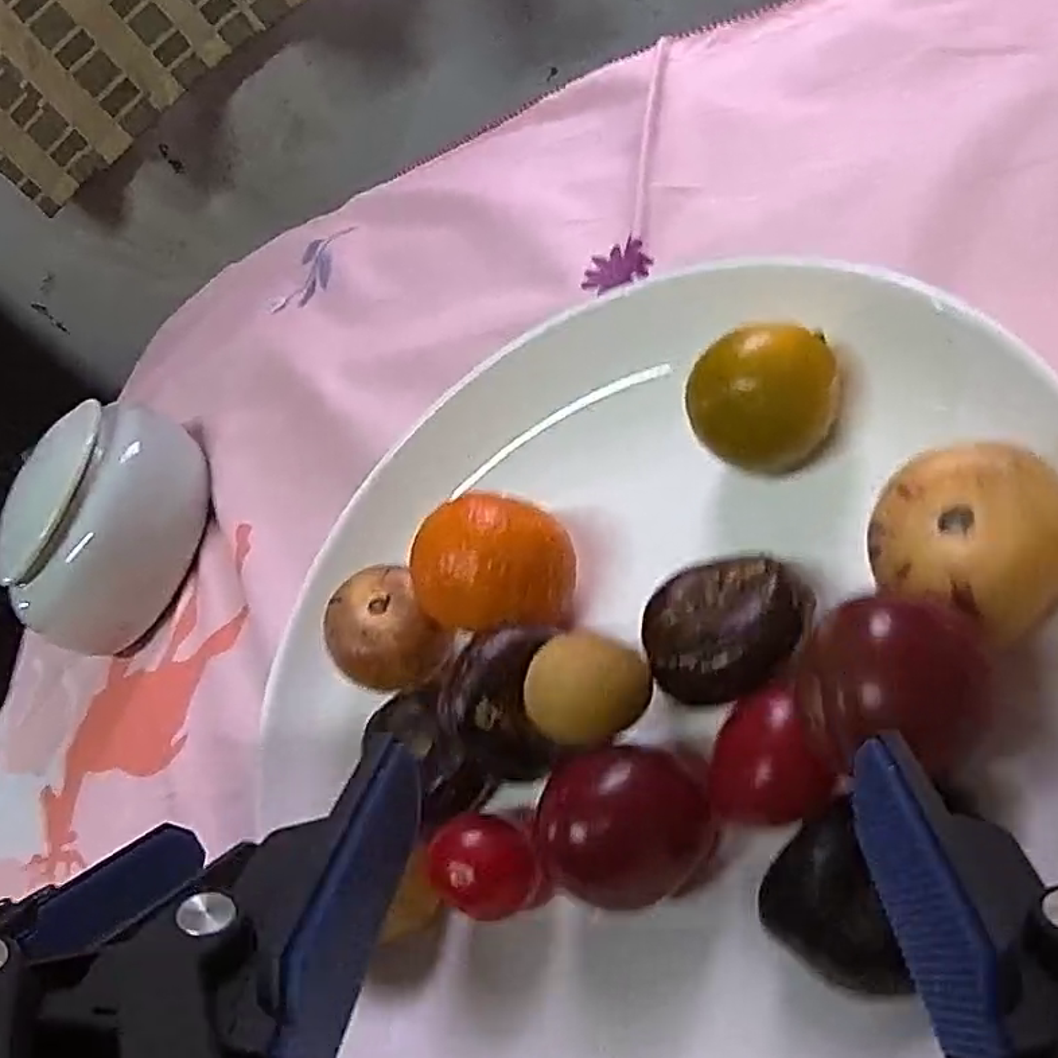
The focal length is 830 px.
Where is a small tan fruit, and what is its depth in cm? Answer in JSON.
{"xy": [587, 688], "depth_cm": 18.8}
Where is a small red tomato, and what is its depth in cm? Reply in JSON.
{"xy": [483, 863], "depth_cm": 18.5}
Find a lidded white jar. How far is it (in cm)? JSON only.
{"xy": [100, 533], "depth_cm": 33.3}
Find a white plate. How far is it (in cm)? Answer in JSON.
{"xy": [652, 1045], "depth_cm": 17.0}
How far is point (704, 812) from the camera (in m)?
0.176
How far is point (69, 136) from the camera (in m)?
0.780
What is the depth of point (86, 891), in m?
0.164
